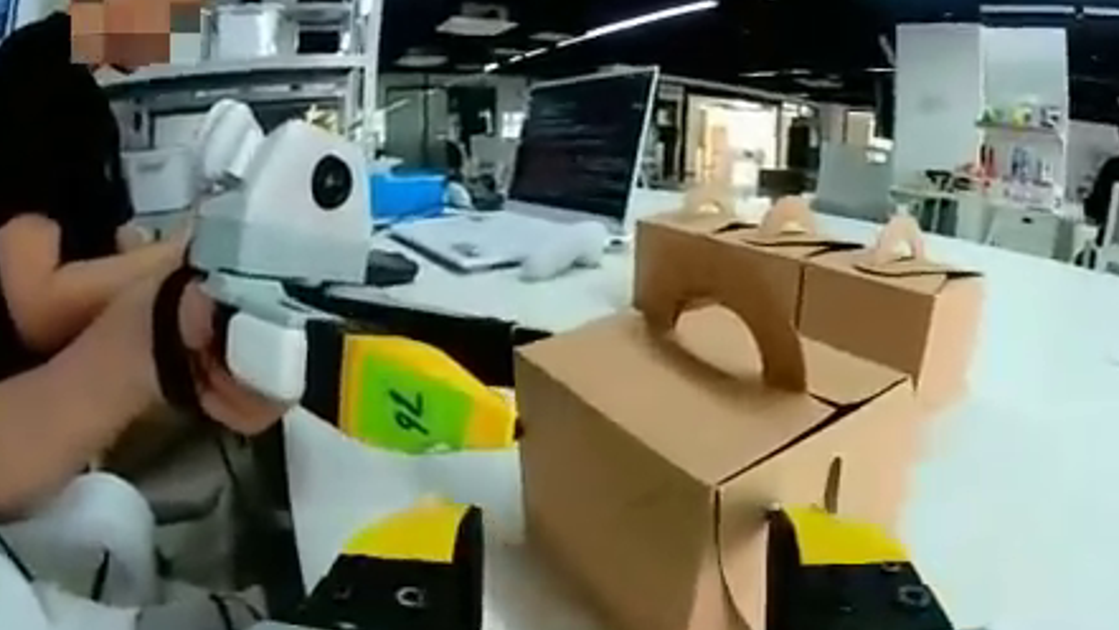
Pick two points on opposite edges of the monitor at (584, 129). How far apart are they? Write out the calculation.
Physical span ~ 23.2 cm
Edges: (567, 215), (595, 75)
Apparent span = sqrt((595 - 567)**2 + (215 - 75)**2) = 143 px
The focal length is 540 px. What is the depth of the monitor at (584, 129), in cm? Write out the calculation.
Depth = focal length * physical span / apparent span = 540 * 23.2 / 143 = 87.6 cm
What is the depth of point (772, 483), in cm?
11.7
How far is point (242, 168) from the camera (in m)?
0.174
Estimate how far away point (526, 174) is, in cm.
95.4
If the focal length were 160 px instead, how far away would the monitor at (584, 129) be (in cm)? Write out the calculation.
Depth = focal length * physical span / apparent span = 160 * 23.2 / 143 = 26.0 cm
